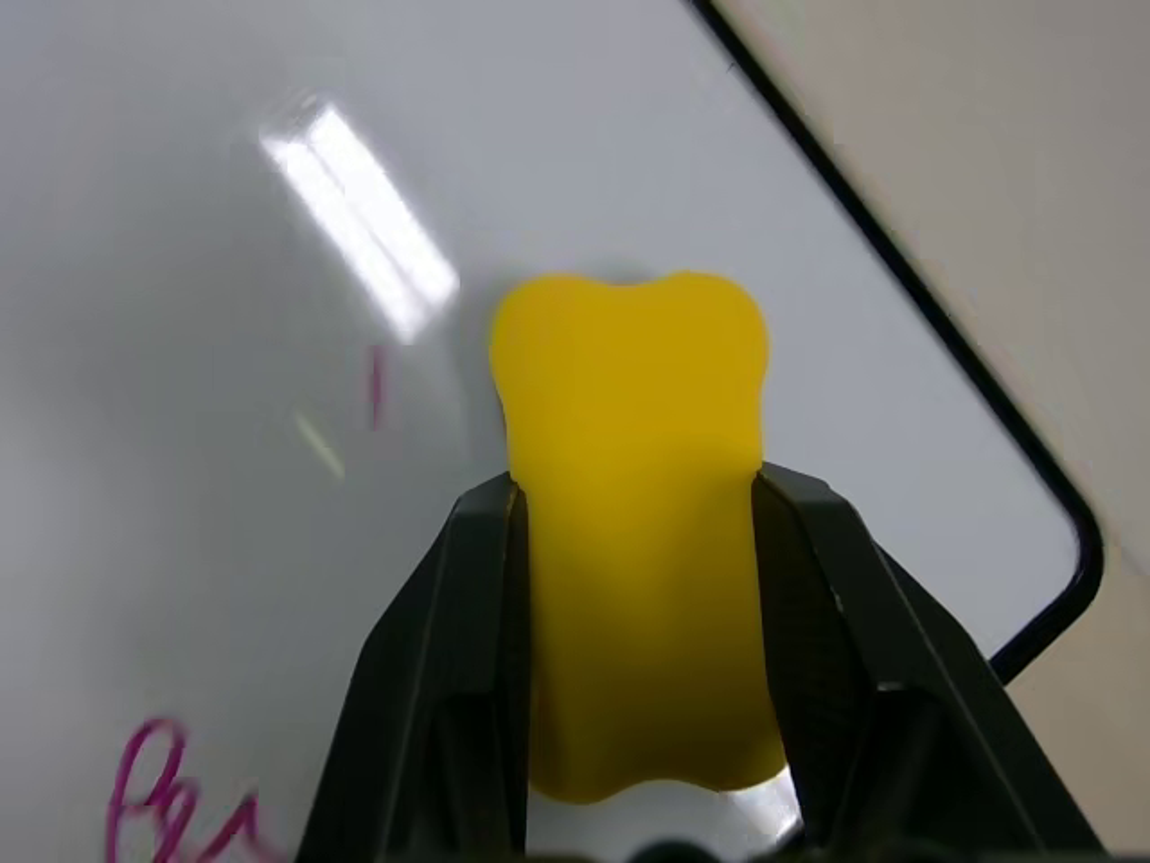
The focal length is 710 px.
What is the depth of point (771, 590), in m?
0.086
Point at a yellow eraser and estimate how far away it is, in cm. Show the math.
Pixel: (629, 385)
Endpoints: (626, 287), (645, 779)
Apparent span = sqrt((645 - 626)^2 + (779 - 287)^2) = 492 px
Physical span ≈ 6.3 cm
Distance from the camera = focal length * physical span / apparent span = 710 * 6.3 / 492 = 9.1 cm
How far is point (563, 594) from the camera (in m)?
0.090
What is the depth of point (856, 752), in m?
0.065
